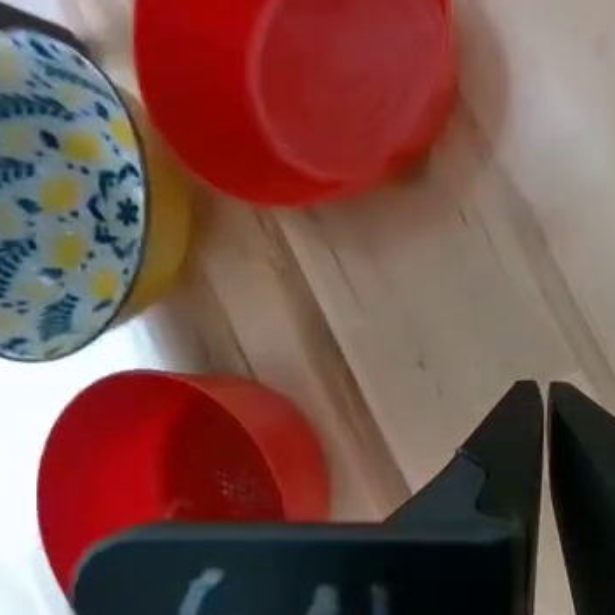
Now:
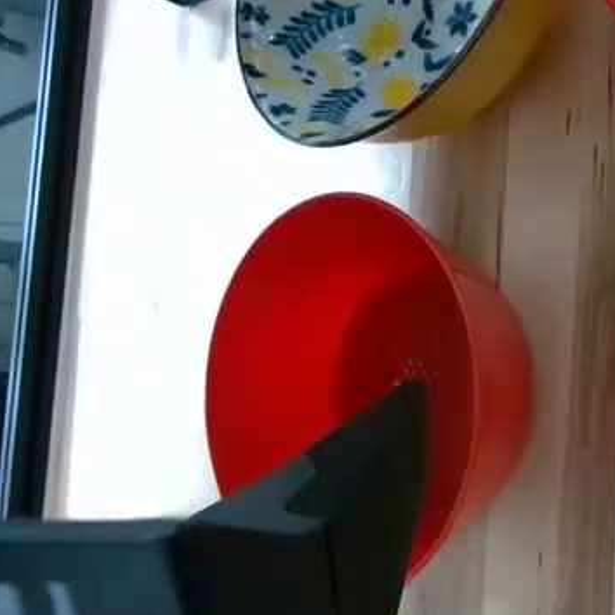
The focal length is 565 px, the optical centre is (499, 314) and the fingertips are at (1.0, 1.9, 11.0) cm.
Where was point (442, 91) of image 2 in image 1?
[143, 268]
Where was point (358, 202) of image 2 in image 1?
[120, 379]
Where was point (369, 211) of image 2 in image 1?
[128, 382]
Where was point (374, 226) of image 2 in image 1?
[140, 389]
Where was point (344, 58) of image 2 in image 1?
[44, 278]
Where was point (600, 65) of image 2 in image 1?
[244, 204]
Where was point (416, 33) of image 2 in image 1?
[96, 234]
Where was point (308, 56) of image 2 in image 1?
[11, 291]
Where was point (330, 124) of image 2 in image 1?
[63, 334]
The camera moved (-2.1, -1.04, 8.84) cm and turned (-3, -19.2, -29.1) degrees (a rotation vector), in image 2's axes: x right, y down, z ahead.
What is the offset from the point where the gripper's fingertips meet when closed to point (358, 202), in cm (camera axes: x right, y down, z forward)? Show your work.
Same point in image 1: (120, 379)
Lens distortion: small, but the point shifts too little to triangulate reliably
Depth by eye ≈ 16.8 cm
Right of the camera = (x - centre x) · depth / focal length = (358 - 499) · 16.8 / 565 = -4.2 cm
Down from the camera = (y - centre y) · depth / focal length = (202 - 314) · 16.8 / 565 = -3.3 cm
Offset = (right, down, depth) - fingertips = (-4.2, -3.3, 16.8) - (1.0, 1.9, 11.0) = (-5.2, -5.2, 5.8) cm
Between the fingers? no
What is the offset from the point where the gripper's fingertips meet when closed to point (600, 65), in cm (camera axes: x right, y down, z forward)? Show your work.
Same point in image 1: (244, 204)
Lens distortion: small
With the camera's turn undone = (244, 204) rotated by (3, 19.2, 29.1) degrees = (525, 123)
Disparity in x = 525 - 600 = -75 px
Pixels from centre = 525 - 499 = 26 px
Depth = (focal length · move right - pixels from centre · move ahead) / disparity = (565 · (-2.1) - 26 · 8.84) / (-75) = (-1186.5 - 229.84) / (-75) = -1416.34 / (-75) = 18.9 cm
Right of the camera = (x - centre x) · depth / focal length = (600 - 499) · 18.9 / 565 = 3.4 cm
Down from the camera = (y - centre y) · depth / focal length = (65 - 314) · 18.9 / 565 = -8.3 cm
Offset = (right, down, depth) - fingertips = (3.4, -8.3, 18.9) - (1.0, 1.9, 11.0) = (2.4, -10.2, 7.9) cm
Between the fingers? no
